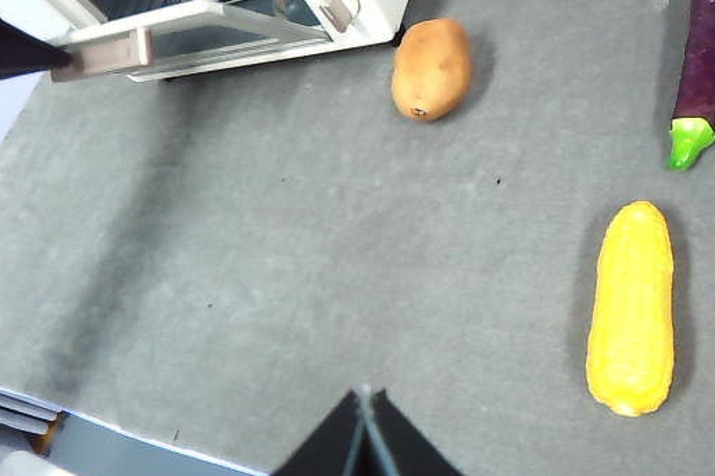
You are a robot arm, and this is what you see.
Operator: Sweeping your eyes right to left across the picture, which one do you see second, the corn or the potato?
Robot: the potato
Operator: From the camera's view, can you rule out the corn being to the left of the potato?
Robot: yes
